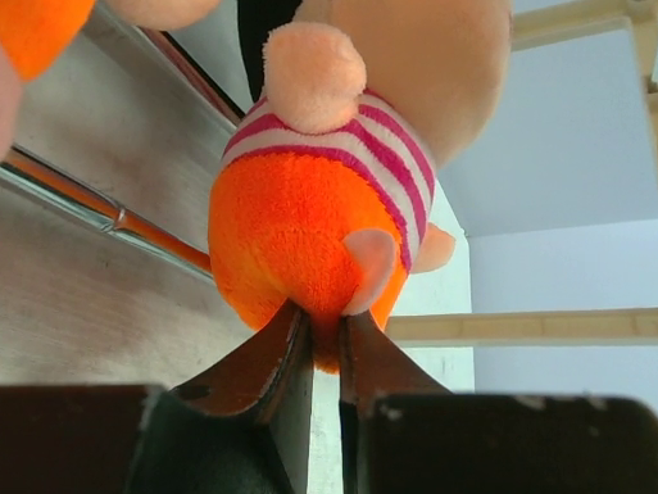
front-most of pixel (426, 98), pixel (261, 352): pixel (261, 352)
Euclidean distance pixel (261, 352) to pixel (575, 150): 67.9 cm
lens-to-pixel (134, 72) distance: 18.1 cm
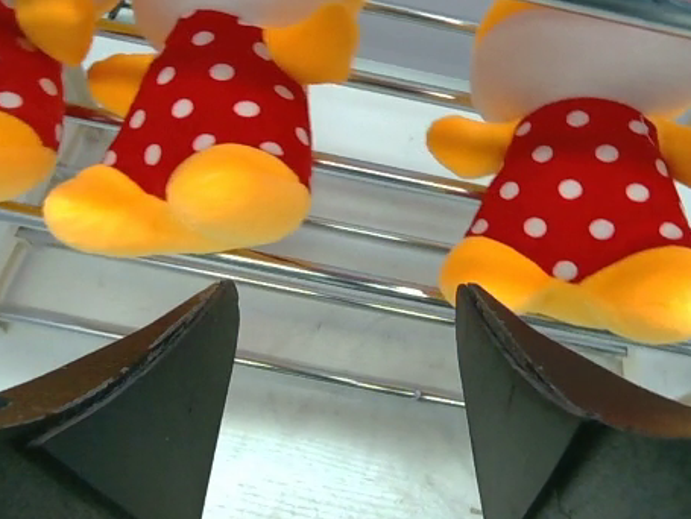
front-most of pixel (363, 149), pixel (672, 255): pixel (672, 255)
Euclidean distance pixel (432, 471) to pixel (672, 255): 25.9 cm
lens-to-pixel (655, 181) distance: 22.0 cm
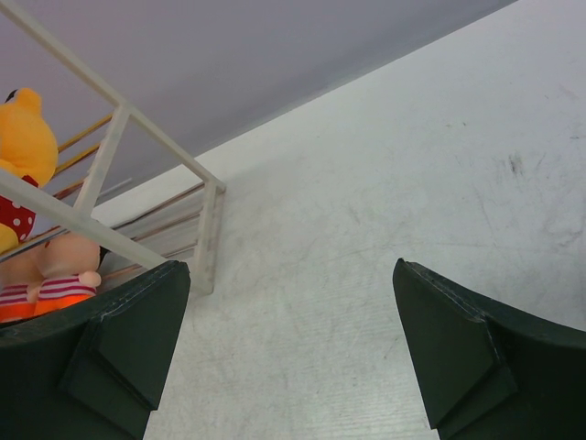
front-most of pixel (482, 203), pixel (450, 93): pixel (482, 203)
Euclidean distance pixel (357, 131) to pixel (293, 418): 35.1 cm
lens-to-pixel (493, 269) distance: 30.8 cm
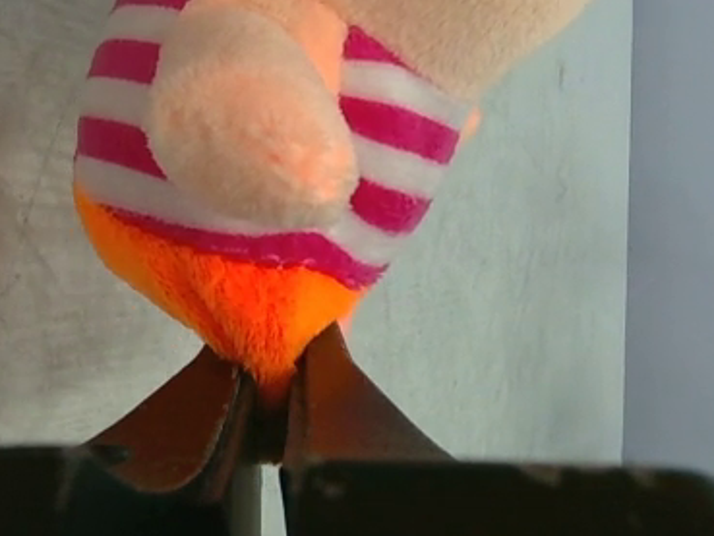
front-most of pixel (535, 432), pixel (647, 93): pixel (535, 432)
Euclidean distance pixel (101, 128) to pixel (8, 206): 10.0 cm
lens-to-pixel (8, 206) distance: 19.0 cm
